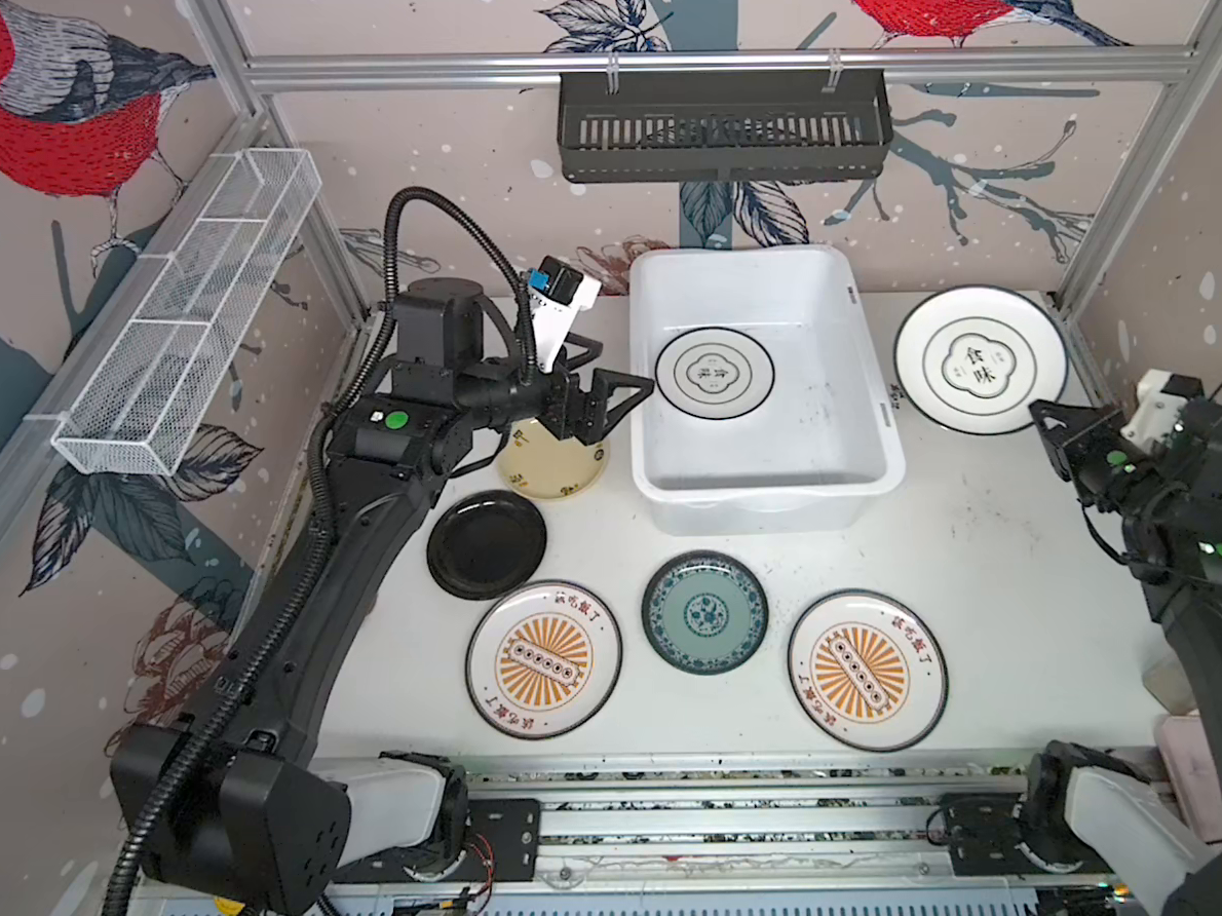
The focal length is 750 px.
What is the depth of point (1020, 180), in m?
1.103
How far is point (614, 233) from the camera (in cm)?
117.3
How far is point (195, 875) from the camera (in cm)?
41.8
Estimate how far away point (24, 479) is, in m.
0.610
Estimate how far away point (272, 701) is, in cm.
40.8
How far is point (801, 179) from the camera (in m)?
1.122
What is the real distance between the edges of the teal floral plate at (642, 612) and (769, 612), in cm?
15.2
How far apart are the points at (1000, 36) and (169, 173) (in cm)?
100.7
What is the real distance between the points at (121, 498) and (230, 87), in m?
0.514
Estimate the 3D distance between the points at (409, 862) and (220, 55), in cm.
91.9
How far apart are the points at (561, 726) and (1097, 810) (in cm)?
50.9
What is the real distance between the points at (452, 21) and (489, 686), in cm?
79.3
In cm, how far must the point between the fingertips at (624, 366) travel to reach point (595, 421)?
10.0
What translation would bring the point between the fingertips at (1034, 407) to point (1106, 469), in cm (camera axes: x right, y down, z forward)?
0.9, 5.0, -11.7
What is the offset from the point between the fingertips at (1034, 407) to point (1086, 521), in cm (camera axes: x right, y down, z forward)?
-0.4, 9.9, -10.7
